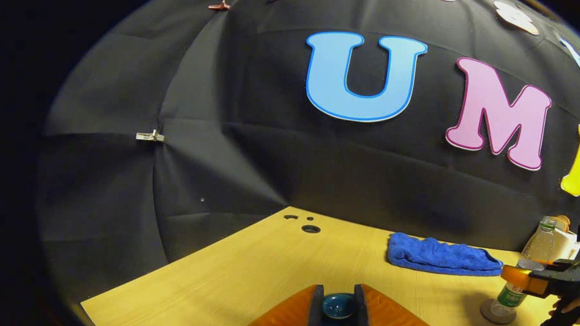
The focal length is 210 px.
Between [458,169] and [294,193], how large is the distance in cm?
51.2

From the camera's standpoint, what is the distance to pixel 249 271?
0.332 m

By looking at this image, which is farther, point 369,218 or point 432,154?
point 369,218

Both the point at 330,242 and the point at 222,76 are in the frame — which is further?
the point at 222,76

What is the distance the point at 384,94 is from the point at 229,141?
52.6 cm

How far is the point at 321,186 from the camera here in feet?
2.054

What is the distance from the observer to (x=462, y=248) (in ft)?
1.184

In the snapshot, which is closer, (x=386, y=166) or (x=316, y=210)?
(x=386, y=166)

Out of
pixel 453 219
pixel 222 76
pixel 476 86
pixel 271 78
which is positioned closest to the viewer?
pixel 476 86

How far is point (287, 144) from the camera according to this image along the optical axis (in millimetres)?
639

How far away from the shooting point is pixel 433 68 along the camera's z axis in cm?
39.3

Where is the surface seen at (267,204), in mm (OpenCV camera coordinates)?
(-82, 166, 721)

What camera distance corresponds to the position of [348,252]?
0.434m

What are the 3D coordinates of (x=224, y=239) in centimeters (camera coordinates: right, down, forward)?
(-16.6, 19.8, 44.9)

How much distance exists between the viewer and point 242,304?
0.771 ft

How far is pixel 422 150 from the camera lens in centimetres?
45.4

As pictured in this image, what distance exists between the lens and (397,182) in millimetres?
506

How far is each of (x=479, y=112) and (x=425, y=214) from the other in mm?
371

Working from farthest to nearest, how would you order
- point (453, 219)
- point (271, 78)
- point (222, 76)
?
1. point (222, 76)
2. point (271, 78)
3. point (453, 219)

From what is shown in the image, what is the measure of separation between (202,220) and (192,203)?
0.083 meters

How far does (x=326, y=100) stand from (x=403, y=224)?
0.472 m

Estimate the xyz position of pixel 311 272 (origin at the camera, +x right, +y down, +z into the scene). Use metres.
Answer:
(0.033, 0.239, 0.346)

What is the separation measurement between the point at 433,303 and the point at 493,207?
395mm
